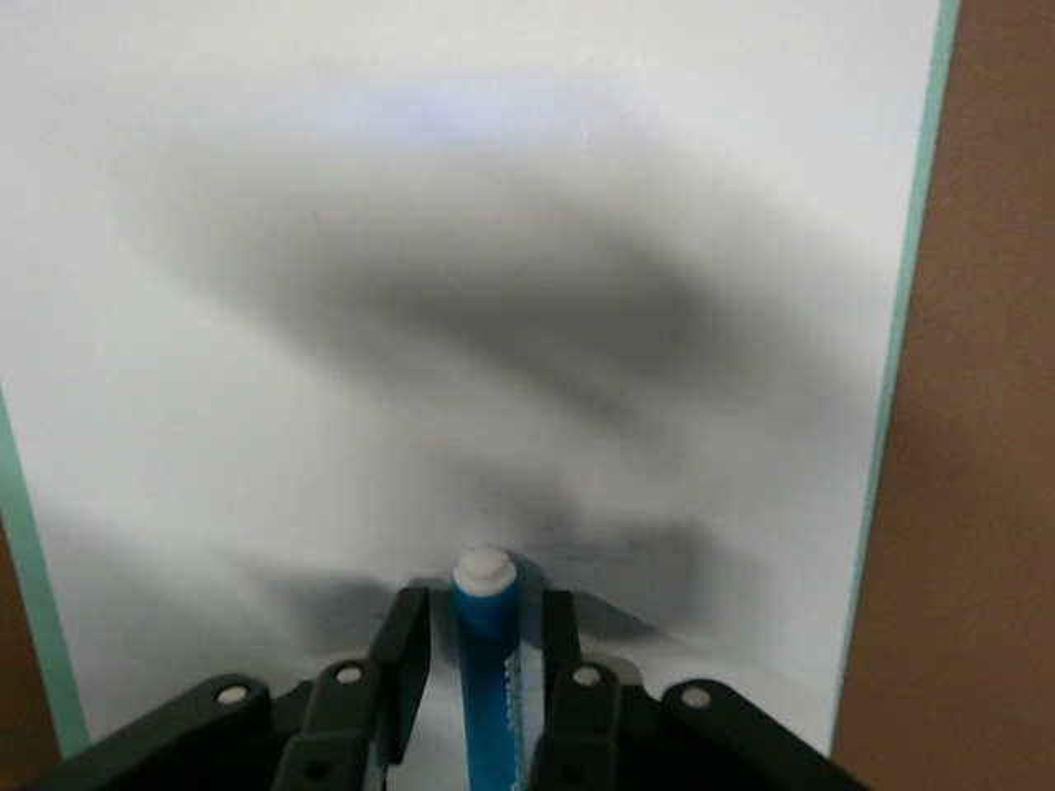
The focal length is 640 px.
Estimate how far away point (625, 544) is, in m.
0.16
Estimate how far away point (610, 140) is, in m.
0.13
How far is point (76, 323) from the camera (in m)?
0.15
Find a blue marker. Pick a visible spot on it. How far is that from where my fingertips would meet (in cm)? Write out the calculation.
Where the fingertips would meet: pixel (489, 630), depth ≈ 16.4 cm
Blue marker: pixel (485, 572), depth ≈ 15.1 cm
Forward = object depth - fingertip depth = 15.1 - 16.4 = -1.3 cm
Right of the fingertips ≈ 0.0 cm
Down from the fingertips ≈ -1.9 cm
Distance = sqrt(forward^2 + right^2 + down^2) = sqrt((-1.3)^2 + 0.0^2 + (-1.9)^2) = 2.3 cm
